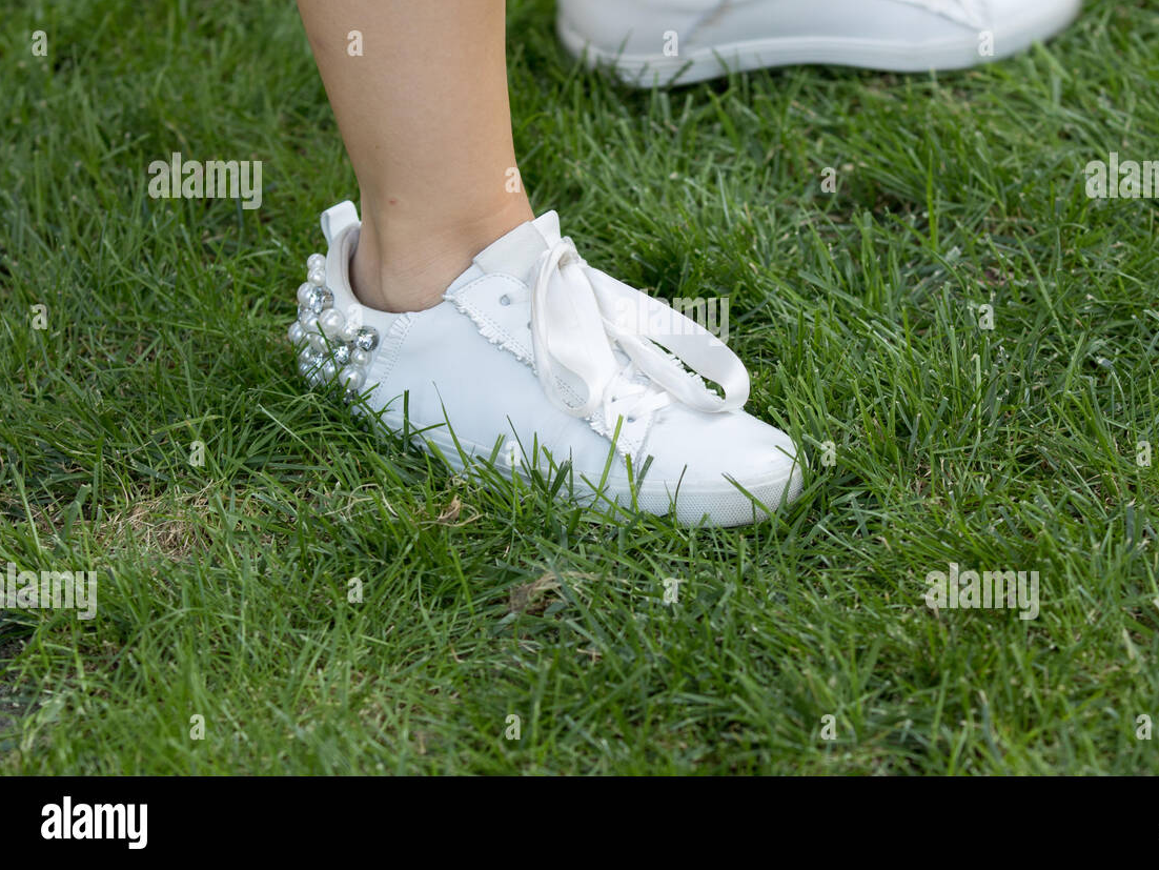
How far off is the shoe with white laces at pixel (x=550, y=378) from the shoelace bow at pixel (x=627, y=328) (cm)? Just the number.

4.3

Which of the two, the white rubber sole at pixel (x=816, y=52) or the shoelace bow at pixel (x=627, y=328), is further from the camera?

white rubber sole

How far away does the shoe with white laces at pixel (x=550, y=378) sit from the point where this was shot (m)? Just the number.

0.878

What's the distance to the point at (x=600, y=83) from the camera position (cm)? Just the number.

112.6

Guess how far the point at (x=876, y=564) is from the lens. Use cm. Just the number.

85.5

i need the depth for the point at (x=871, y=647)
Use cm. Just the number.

81.8

